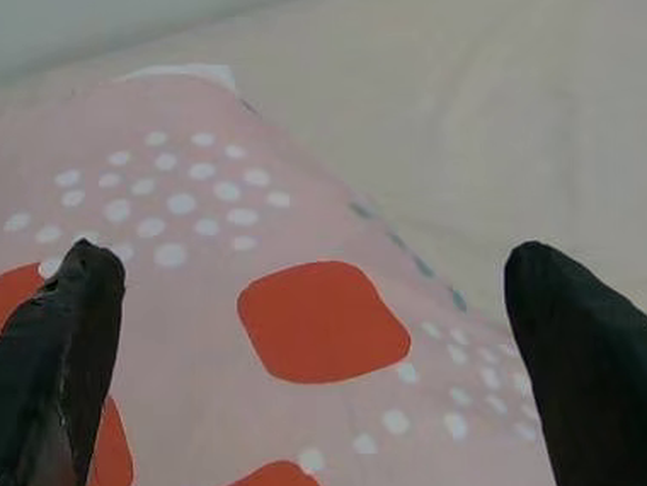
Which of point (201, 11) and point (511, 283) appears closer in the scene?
point (511, 283)

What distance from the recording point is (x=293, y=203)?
307 millimetres

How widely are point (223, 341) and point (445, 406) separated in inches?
2.95

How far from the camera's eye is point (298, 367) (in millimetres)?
230

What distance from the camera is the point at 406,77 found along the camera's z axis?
70.9cm

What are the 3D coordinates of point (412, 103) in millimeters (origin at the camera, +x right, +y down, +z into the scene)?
(84, -134, 671)

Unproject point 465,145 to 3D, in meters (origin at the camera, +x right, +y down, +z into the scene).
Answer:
(0.123, -0.086, 0.623)

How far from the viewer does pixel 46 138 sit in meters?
0.34

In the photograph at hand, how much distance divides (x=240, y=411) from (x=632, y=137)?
534 mm

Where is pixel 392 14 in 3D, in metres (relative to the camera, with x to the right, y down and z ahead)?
(0.080, -0.268, 0.813)

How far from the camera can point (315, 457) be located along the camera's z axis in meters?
0.21

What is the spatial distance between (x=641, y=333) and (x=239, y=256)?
19.9 centimetres

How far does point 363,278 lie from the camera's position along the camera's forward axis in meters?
0.27

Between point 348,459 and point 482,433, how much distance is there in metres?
0.04

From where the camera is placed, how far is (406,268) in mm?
296

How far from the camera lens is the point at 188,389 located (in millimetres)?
221

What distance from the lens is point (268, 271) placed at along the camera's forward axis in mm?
265

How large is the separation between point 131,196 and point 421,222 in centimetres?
29.5

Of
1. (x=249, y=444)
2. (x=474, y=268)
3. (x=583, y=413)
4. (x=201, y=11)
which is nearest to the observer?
(x=583, y=413)

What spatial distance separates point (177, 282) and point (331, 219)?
0.260ft

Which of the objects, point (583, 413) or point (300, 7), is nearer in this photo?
point (583, 413)

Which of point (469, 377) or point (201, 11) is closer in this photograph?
point (469, 377)

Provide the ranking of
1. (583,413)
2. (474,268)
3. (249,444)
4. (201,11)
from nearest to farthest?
(583,413) < (249,444) < (474,268) < (201,11)
